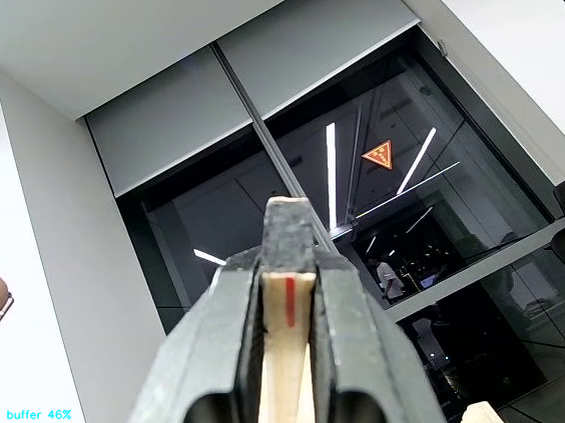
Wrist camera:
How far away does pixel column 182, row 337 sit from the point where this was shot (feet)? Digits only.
0.2
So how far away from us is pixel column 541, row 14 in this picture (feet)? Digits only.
4.6
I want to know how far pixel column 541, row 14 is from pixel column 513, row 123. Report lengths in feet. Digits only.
1.6
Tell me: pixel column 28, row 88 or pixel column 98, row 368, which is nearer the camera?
pixel column 98, row 368
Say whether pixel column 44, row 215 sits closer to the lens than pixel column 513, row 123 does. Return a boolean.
true
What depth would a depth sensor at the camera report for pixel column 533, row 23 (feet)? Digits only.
4.6
